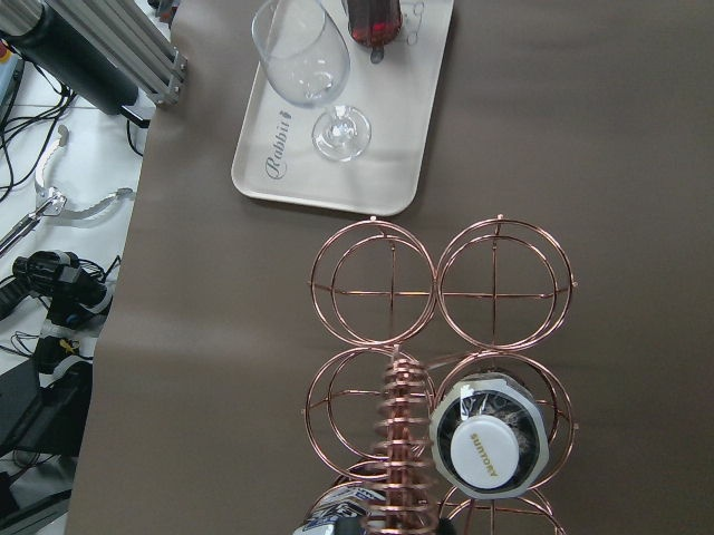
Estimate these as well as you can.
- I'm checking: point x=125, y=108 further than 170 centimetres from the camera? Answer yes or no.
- no
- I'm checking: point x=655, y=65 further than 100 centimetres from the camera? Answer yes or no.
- no
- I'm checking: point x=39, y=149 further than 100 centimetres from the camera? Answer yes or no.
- no
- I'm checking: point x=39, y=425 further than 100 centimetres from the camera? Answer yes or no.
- no
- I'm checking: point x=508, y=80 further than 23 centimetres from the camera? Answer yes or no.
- yes
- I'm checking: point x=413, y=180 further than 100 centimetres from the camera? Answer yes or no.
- no
